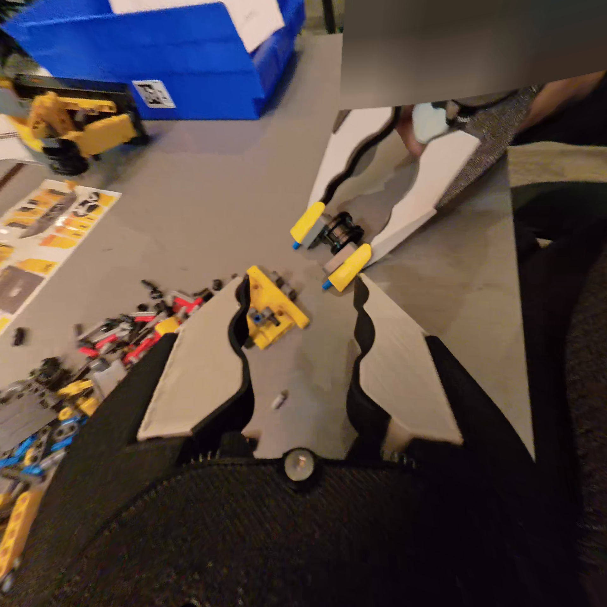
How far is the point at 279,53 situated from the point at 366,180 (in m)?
0.207

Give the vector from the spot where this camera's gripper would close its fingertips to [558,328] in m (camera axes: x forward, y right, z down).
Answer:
(0.010, 0.163, 0.030)

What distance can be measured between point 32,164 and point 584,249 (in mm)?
609

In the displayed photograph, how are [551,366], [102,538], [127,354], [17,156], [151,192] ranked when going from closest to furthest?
[102,538]
[551,366]
[127,354]
[151,192]
[17,156]

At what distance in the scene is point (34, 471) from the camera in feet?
0.545

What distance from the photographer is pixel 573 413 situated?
0.131 m

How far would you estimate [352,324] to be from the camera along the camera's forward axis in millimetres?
187

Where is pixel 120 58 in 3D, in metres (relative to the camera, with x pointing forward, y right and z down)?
(0.286, -0.205, -0.276)

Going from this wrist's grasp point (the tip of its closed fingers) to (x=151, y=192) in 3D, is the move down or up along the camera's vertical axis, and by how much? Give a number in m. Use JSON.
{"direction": "up", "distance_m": 0.109}

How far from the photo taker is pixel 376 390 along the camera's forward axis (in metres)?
0.072

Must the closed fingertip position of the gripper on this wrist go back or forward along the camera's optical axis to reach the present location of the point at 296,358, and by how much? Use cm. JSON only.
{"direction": "forward", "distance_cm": 2.9}

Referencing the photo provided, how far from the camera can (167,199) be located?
0.276 meters

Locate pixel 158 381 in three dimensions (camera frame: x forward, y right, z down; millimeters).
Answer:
(74, -42, 23)

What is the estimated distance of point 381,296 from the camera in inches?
4.47

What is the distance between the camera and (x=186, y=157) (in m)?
0.304

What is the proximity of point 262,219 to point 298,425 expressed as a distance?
0.182 m

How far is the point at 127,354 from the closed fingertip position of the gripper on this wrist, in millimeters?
151

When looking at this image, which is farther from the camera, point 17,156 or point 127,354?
point 17,156

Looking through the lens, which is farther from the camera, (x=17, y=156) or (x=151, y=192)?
(x=17, y=156)

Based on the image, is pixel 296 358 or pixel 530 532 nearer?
pixel 530 532

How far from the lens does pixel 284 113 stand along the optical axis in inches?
12.50

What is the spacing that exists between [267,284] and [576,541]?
0.219 metres

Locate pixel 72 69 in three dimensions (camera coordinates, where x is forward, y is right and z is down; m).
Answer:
(0.310, -0.281, -0.285)

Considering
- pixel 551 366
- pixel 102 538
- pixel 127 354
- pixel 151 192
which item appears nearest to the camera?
pixel 102 538

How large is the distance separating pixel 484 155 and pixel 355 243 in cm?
9.3

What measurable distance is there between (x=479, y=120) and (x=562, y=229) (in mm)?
170

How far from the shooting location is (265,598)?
0.037m
